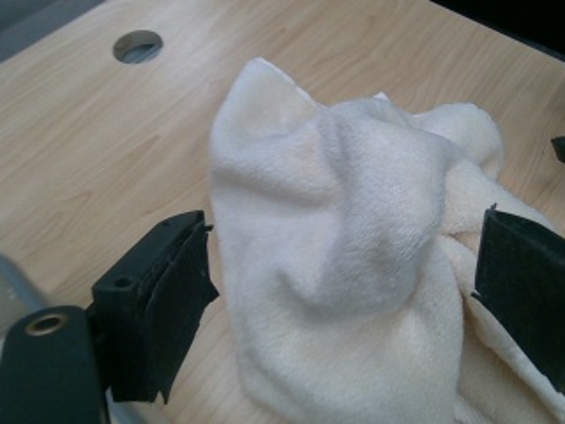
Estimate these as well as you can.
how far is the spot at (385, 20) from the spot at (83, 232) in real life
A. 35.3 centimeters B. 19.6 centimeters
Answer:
A
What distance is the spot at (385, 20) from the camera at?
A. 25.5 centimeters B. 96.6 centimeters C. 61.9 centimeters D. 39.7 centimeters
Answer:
D
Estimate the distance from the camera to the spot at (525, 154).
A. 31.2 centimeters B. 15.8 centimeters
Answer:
A
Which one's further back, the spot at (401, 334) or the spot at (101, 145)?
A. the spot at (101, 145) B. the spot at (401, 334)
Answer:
A
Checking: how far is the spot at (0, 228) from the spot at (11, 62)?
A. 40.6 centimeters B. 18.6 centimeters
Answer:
B
